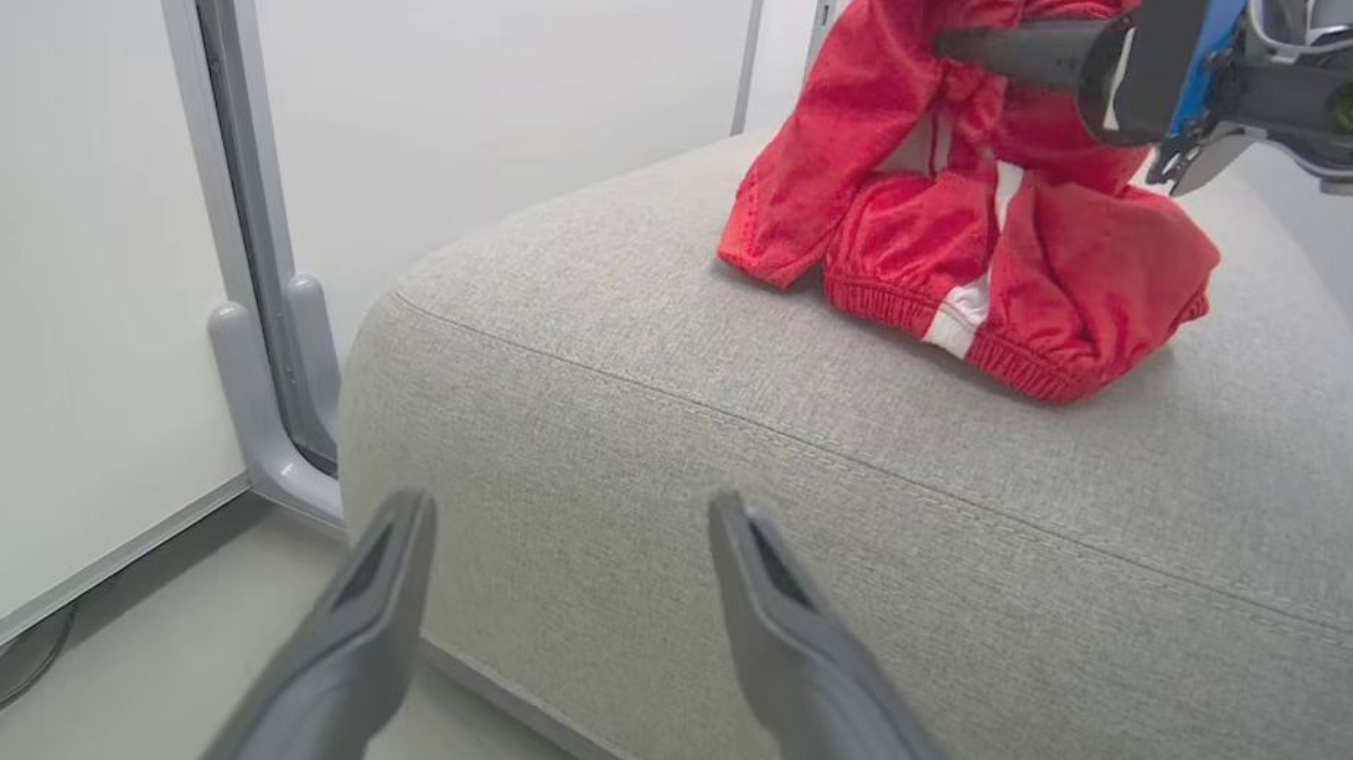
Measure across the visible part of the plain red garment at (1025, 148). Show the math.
True span ≈ 16.7 cm
Opposite edges: (817, 59), (1187, 217)
Span in pixels = sqrt((1187 - 817)^2 + (217 - 59)^2) = 402 px
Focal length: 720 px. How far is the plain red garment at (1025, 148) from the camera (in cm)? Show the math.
Depth = focal length * true span / span in pixels = 720 * 16.7 / 402 = 29.9 cm
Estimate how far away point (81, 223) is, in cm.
47.8
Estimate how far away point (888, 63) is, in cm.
31.0
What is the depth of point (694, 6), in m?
1.13
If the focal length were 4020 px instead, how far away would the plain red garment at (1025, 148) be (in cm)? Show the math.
Depth = focal length * true span / span in pixels = 4020 * 16.7 / 402 = 167.0 cm
